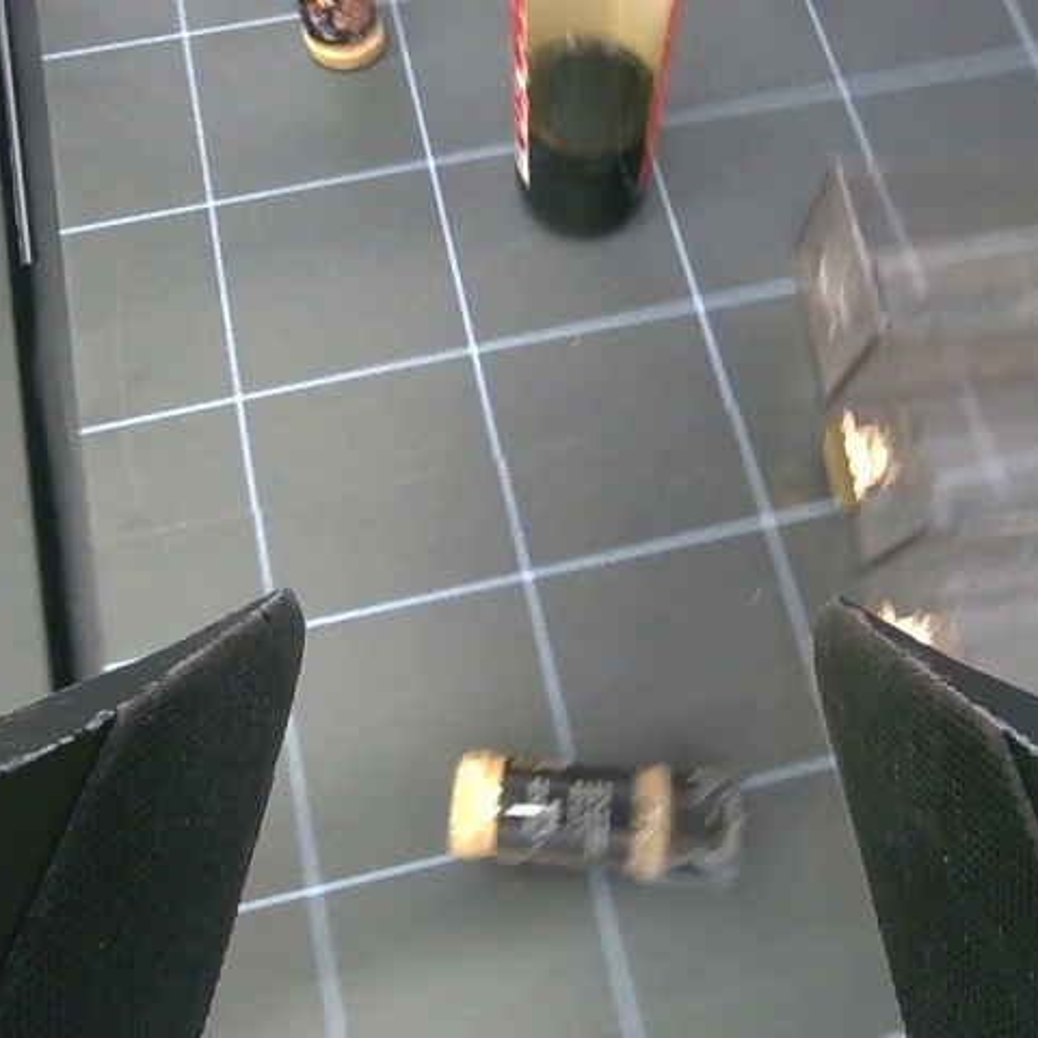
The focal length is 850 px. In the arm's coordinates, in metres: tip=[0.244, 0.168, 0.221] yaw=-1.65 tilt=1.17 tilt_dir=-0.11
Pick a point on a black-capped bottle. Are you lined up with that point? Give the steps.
Black-capped bottle: at (593, 63)
Spot straight below the gripper: (532, 710)
Error right in the image ≈ 0.017 m
Error up in the image ≈ 0.220 m
Image right, in the arm's axes = (cos(yaw), sin(yaw)) = (cos(-1.65), sin(-1.65)) = (-0.079, -0.997)
Image up, in the arm's axes = (-sin(yaw), cos(yaw)) = (0.997, -0.079)
Move = error right × image right + error up × image up = 0.017 × (-0.079, -0.997) + 0.220 × (0.997, -0.079) = (0.218, -0.034) m
Target = tip + move = (0.244, 0.168) + (0.218, -0.034) = (0.462, 0.134) m
Length of the move = √(0.218² + (-0.034)²) = 0.221 m
Lined up (within 0.02 m)? 0.221 ≥ 0.02, so no
